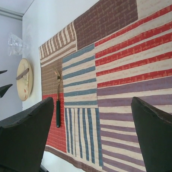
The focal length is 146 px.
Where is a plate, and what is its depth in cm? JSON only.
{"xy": [24, 78], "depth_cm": 70.7}
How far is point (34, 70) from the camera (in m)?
0.631
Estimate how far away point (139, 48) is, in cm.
24.7
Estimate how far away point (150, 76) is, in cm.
23.1
